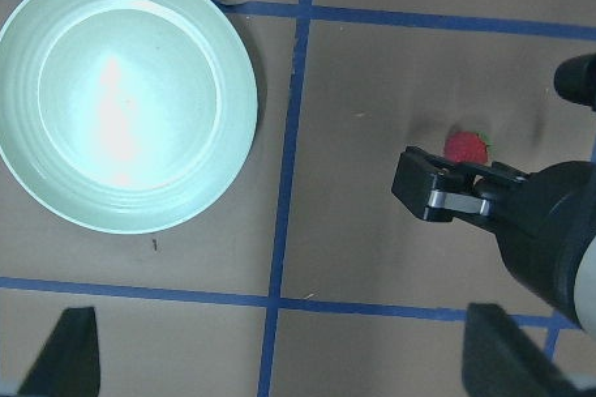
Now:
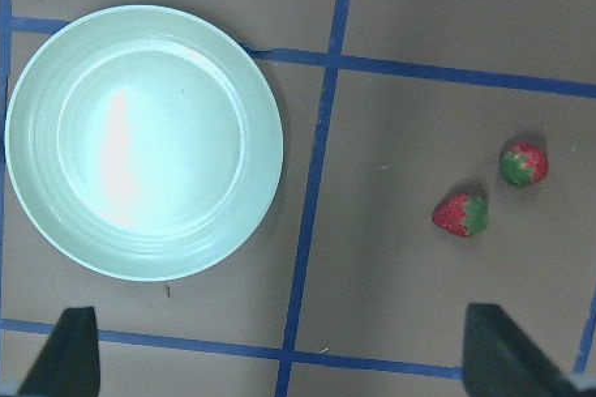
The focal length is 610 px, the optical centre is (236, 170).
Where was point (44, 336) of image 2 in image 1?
[38, 293]
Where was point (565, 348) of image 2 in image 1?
hidden
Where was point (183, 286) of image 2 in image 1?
[168, 238]
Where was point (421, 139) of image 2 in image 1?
[394, 86]
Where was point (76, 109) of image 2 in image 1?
[54, 69]
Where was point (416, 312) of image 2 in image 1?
[396, 257]
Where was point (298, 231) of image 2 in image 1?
[277, 182]
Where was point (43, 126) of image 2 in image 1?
[23, 87]
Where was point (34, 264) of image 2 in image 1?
[24, 223]
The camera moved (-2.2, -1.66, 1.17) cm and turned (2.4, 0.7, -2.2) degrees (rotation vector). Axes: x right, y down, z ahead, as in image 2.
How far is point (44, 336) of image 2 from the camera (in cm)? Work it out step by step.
In image 1: (38, 293)
Lens distortion: small
Corrected for the turn = (38, 293) rotated by (-2.4, -0.7, 2.2) degrees = (23, 312)
Shift in y = 312 - 336 = -24 px
Pixels from centre = 312 - 170 = 142 px
Depth = (focal length · move down - pixels from centre · move ahead) / shift = (610 · (-1.66) - 142 · 1.17) / (-24) = (-1012.6 - 166.14) / (-24) = -1178.74 / (-24) = 49.1 cm
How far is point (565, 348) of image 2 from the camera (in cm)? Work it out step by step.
In image 1: hidden, so can't triangulate
Estimated depth ≈ 49.2 cm
